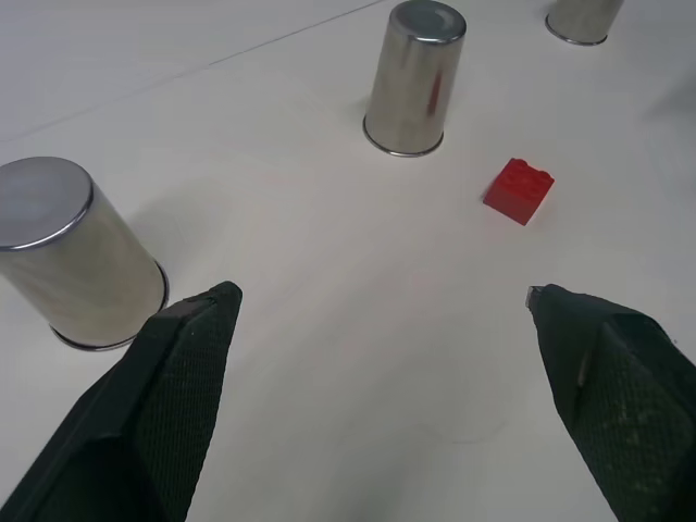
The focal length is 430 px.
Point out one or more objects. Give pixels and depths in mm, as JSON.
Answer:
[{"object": "block", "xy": [519, 190], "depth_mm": 265}]

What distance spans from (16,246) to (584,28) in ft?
1.51

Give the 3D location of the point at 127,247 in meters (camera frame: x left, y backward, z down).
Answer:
(0.102, -0.198, -0.007)

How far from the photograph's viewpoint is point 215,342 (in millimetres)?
85

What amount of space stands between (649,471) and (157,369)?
0.07 m

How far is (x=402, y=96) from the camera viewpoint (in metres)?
0.27

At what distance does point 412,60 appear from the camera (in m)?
0.25

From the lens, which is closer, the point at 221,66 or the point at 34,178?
the point at 34,178

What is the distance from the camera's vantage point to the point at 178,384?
6.8cm

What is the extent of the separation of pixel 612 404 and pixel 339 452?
0.14 meters

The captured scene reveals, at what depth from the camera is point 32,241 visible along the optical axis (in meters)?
0.15

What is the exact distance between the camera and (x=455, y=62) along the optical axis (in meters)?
0.26

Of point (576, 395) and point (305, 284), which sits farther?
point (305, 284)

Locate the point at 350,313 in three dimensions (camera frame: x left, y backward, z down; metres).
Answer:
(-0.001, -0.235, 0.028)

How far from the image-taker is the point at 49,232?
15.8cm

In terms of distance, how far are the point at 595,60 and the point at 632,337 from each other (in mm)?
416

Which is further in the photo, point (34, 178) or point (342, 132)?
point (342, 132)

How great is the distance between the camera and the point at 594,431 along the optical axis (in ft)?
0.24
